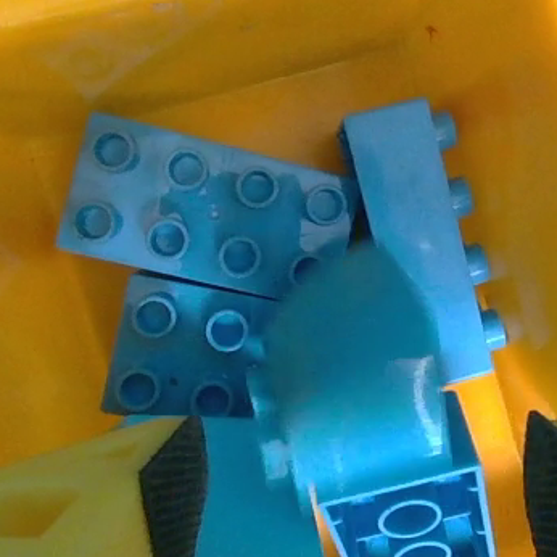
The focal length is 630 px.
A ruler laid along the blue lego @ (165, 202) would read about fifty-eight millimetres.
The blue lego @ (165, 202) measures twenty-nine millimetres across.
